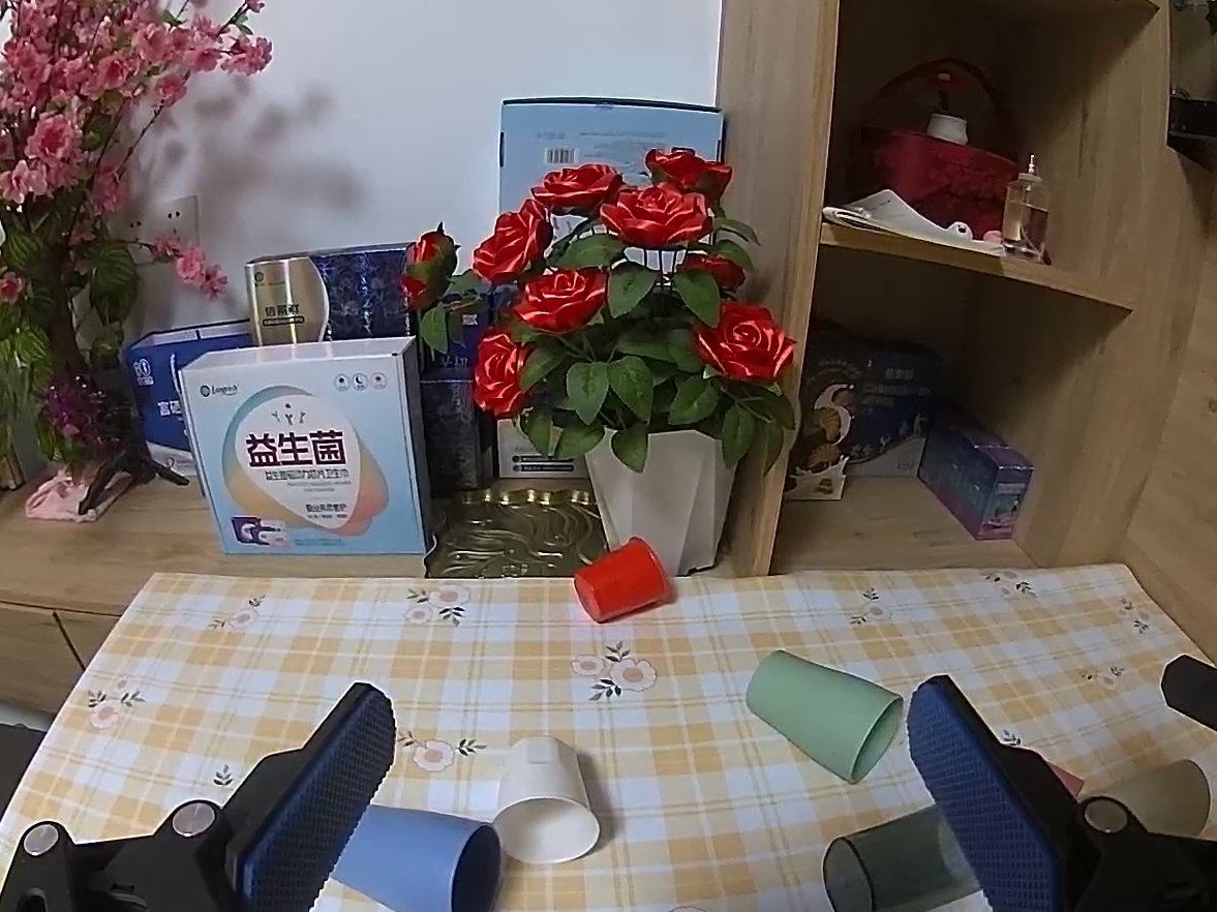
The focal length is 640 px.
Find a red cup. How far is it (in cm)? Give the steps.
Location: (627, 581)
Opposite edges: (580, 603), (660, 563)
Size in pixels = √((660 - 580)² + (603 - 563)²) = 89 px
Actual size ≈ 7.9 cm
Distance from the camera = focal length × actual size / size in pixels = 640 × 7.9 / 89 = 56.8 cm
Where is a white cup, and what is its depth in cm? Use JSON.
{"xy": [546, 824], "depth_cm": 34.7}
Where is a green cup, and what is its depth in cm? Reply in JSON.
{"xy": [839, 717], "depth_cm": 40.3}
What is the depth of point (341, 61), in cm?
63.7
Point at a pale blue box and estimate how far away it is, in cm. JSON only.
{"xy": [304, 436], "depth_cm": 60.0}
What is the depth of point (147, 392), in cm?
72.5
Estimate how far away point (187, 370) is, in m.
0.54
